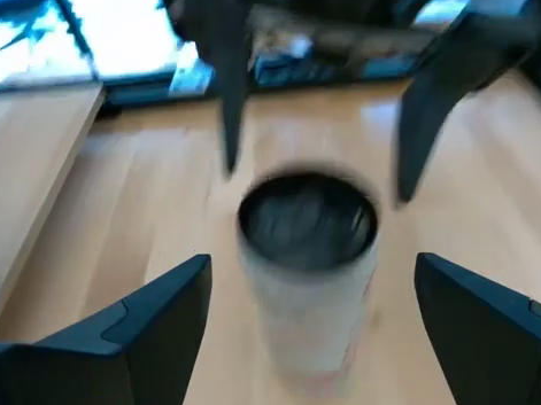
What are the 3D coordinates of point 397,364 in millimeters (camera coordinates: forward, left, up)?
(245, -85, -108)

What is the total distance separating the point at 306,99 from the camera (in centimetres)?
46.4

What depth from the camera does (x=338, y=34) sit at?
188 millimetres

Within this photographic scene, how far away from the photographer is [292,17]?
18.0cm

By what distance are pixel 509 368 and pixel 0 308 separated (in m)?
0.311

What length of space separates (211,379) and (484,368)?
0.703ft

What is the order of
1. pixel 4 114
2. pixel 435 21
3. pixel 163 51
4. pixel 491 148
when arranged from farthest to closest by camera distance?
pixel 163 51 → pixel 4 114 → pixel 491 148 → pixel 435 21

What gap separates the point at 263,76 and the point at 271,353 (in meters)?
0.352

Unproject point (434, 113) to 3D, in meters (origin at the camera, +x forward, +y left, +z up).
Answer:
(0.178, -0.079, 0.043)

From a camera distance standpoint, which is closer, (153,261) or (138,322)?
(138,322)

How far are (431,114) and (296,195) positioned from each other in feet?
0.256

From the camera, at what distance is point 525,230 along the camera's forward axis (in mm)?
305

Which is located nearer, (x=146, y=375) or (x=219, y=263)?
(x=146, y=375)

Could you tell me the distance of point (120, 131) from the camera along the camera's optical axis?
45.7cm

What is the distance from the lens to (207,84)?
470mm

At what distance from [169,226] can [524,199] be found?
32.1 centimetres

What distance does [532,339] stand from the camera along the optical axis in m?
0.060

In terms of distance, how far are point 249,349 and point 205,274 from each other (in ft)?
0.613

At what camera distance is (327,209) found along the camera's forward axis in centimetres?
16.0

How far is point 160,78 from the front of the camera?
49.6cm

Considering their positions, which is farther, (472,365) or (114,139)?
(114,139)

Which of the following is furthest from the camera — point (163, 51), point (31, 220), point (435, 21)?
point (163, 51)

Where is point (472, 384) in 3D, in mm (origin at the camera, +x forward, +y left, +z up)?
(77, -42, -38)
